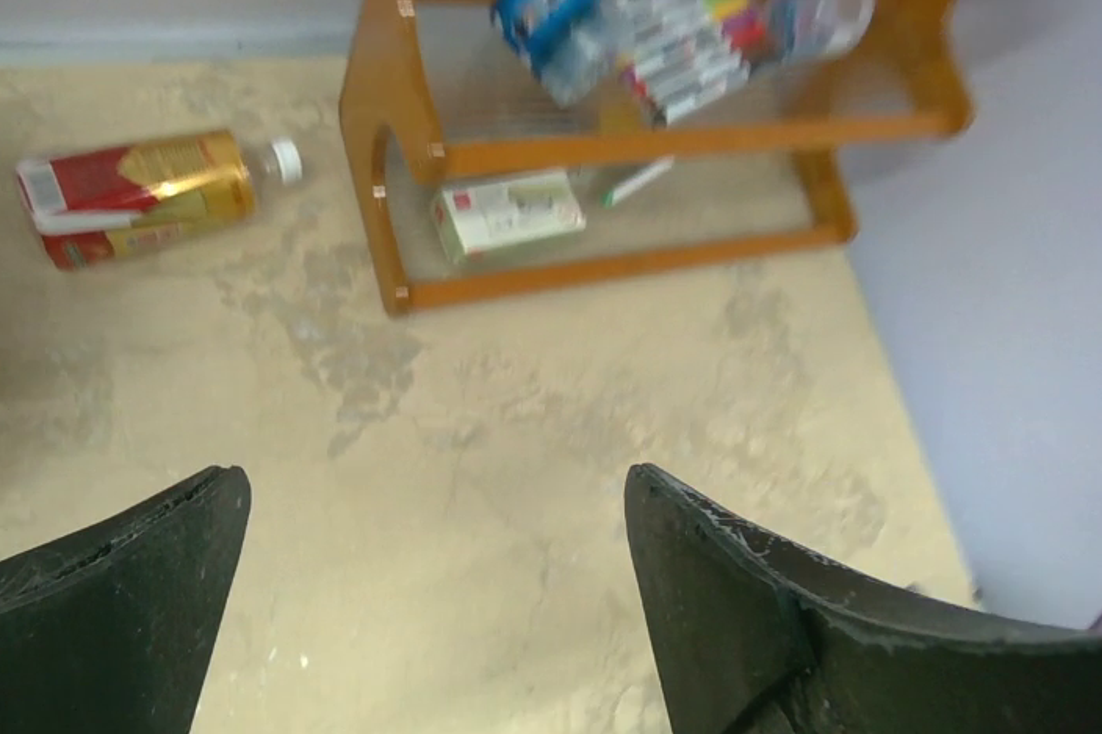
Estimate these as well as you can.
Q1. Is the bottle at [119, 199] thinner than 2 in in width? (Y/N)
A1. N

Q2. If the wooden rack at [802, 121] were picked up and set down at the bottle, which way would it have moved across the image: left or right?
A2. left

